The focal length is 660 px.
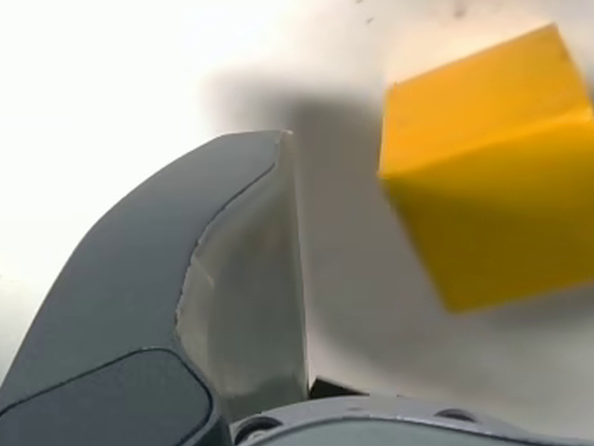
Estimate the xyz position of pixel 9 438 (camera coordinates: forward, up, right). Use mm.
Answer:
(68, -22, -30)

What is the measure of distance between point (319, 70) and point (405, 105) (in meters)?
0.03

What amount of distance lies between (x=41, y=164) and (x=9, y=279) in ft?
0.17

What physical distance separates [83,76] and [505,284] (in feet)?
0.38

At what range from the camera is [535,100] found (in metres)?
0.12

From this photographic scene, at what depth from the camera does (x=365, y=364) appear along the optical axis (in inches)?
8.65

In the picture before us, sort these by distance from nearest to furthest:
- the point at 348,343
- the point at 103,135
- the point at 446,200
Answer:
1. the point at 446,200
2. the point at 103,135
3. the point at 348,343

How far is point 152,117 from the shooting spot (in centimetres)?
17.4

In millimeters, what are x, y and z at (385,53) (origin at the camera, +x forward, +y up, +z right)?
(154, 40, 21)

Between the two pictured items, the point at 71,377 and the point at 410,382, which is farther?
the point at 410,382

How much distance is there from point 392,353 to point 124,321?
14.8 centimetres

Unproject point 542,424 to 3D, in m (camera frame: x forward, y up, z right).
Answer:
(0.224, -0.068, 0.082)

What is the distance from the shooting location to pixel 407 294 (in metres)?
0.20

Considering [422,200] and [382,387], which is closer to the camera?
[422,200]

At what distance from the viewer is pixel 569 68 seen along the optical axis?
12.5cm

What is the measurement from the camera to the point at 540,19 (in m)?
0.14

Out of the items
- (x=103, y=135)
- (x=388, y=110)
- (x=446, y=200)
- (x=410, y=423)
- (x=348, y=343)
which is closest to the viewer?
(x=410, y=423)

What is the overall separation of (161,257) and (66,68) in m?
0.10

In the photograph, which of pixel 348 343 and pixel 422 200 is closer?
pixel 422 200

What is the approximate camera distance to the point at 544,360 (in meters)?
0.21

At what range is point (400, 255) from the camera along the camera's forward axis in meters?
0.19

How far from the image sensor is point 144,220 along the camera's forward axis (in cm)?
9.3

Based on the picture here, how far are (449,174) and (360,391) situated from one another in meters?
0.13
